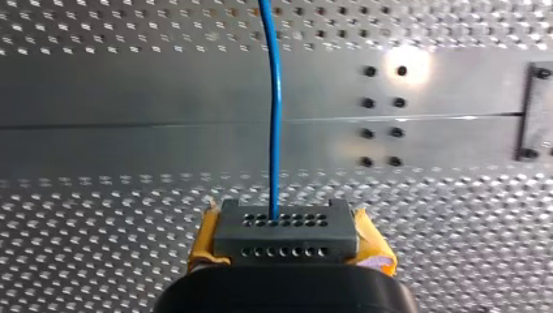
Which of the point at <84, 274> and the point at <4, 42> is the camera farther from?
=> The point at <84, 274>
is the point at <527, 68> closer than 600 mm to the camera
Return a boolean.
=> True
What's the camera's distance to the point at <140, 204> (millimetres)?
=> 406 mm
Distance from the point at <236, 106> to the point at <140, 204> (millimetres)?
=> 143 mm
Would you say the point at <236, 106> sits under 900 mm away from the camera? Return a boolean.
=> True
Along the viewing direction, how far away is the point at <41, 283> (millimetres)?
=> 432 mm
